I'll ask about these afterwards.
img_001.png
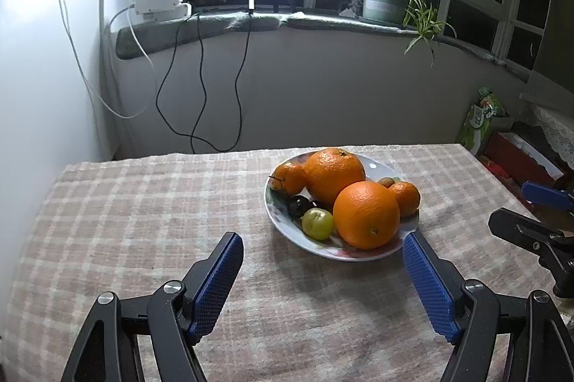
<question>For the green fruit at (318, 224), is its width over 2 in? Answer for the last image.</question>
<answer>No.</answer>
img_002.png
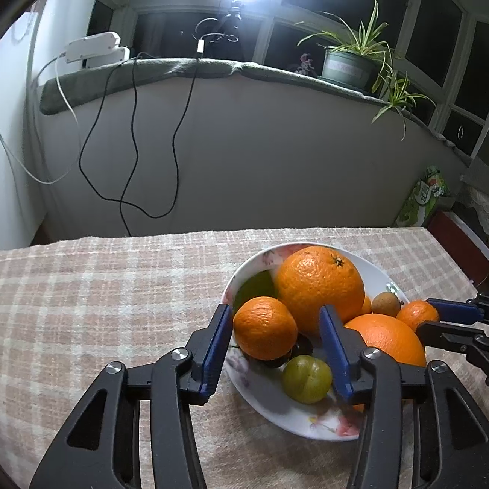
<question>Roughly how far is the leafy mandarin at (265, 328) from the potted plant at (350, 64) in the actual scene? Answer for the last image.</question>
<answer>It comes to 24.9 in.</answer>
